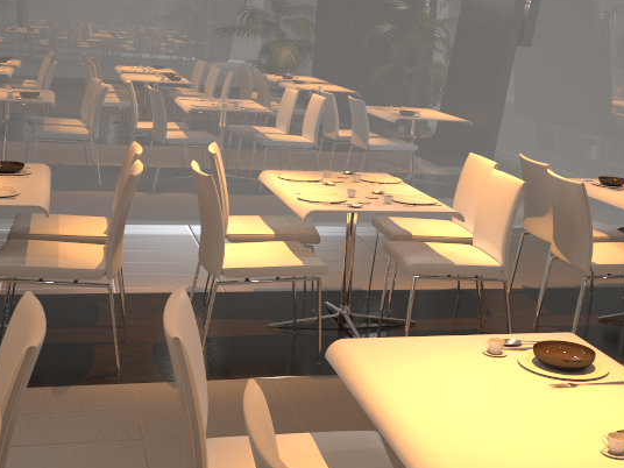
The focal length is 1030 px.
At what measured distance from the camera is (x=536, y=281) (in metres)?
6.72

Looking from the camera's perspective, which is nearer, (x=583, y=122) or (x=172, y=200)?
(x=172, y=200)

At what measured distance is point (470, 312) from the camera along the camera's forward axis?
591 centimetres

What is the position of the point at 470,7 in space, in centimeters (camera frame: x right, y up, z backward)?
(121, 172, -768)

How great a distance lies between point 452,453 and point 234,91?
5474 millimetres

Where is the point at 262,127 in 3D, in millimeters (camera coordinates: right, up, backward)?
(-360, 772, -7514)

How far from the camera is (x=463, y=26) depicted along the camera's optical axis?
25.3 feet

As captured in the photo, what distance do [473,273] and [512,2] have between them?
136 inches

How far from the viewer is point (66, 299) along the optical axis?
226 inches

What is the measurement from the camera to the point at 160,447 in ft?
13.0

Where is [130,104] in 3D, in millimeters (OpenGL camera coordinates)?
(-1258, 907, -7266)

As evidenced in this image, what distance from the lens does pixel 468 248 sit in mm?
5376

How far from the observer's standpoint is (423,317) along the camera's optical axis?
5766 mm

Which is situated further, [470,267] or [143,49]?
[143,49]

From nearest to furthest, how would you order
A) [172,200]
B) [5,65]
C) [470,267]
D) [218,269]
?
[218,269], [470,267], [5,65], [172,200]

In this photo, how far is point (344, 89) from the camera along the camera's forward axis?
7.59 metres

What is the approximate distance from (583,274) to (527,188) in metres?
1.19

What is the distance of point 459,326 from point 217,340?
1321mm

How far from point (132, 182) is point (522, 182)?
1873 millimetres

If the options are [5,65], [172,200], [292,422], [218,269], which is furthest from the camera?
[172,200]

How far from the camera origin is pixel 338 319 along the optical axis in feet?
18.1

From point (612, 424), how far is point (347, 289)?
312 cm
